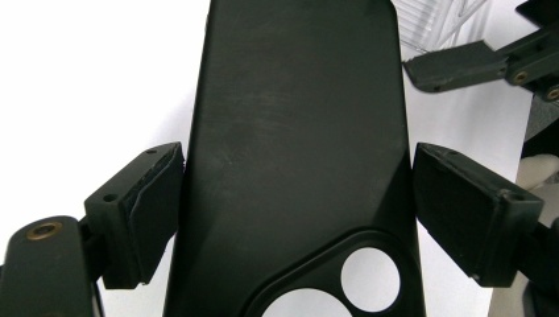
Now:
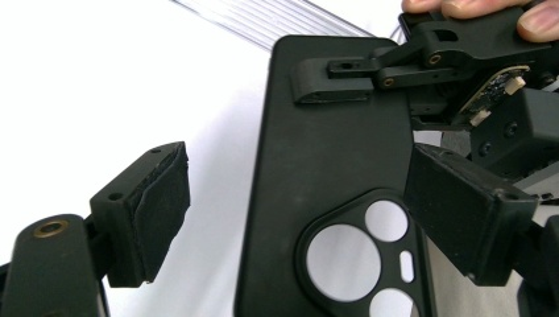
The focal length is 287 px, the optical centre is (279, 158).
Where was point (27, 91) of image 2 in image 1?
[82, 61]
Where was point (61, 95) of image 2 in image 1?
[113, 63]
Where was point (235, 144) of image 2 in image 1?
hidden
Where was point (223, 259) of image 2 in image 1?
hidden
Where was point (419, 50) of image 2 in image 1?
moved
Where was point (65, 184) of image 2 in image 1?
[123, 153]
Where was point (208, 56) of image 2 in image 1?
hidden
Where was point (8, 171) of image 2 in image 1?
[72, 141]
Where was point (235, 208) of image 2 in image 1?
hidden
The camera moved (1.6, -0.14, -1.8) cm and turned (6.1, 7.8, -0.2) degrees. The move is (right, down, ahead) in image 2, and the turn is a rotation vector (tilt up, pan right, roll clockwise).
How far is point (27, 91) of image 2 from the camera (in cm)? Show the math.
Same point in image 1: (82, 61)
Lens distortion: small
Corrected for the turn = (82, 61) rotated by (-6.1, -7.8, 0.2) degrees = (26, 84)
Disparity in y = 84 - 91 = -7 px, too small to triangulate
Depth by eye ≈ 22.8 cm
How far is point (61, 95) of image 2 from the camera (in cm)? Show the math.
Same point in image 1: (113, 63)
Lens distortion: small
Corrected for the turn = (113, 63) rotated by (-6.1, -7.8, 0.2) degrees = (63, 88)
Disparity in y = 88 - 95 = -7 px, too small to triangulate
Depth by eye ≈ 23.4 cm
